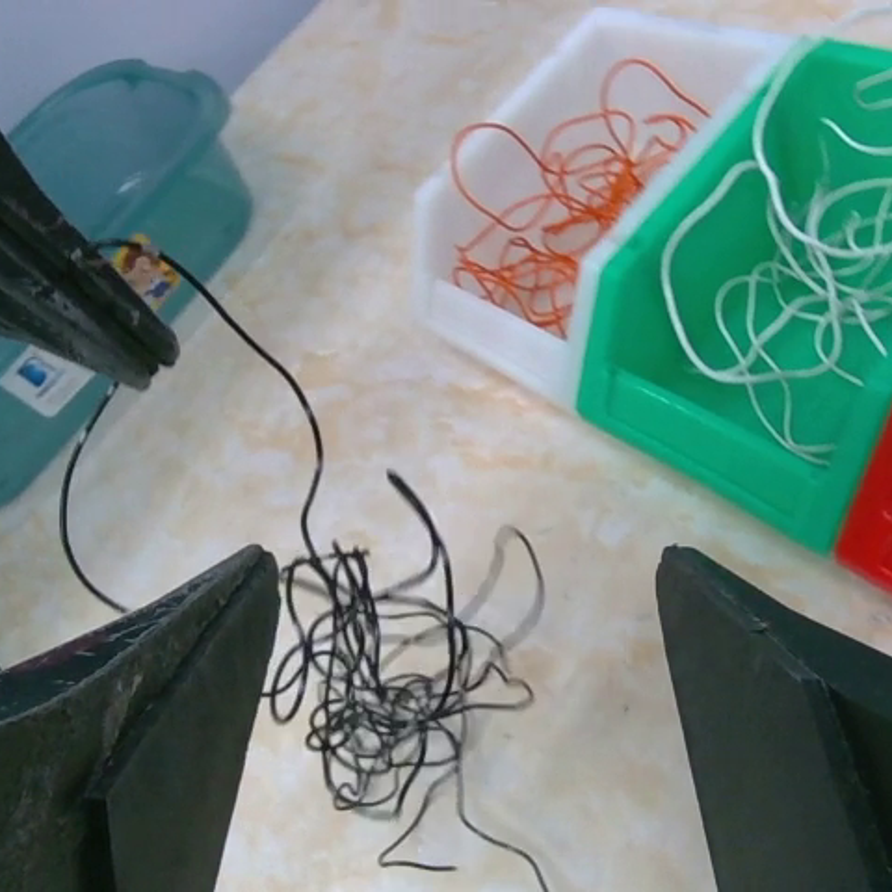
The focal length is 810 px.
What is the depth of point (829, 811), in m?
0.08
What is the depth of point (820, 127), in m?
0.34
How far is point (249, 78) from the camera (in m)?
0.70
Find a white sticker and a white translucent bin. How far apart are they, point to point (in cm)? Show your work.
White sticker: at (41, 380), depth ≈ 49.2 cm
White translucent bin: at (714, 60), depth ≈ 36.8 cm
Offset across the image ≈ 40.4 cm
Depth offset = 49.2 - 36.8 = 12.4 cm
Distance = sqrt(offset across the image^2 + depth offset^2) = sqrt(40.4^2 + 12.4^2) = 42.3 cm
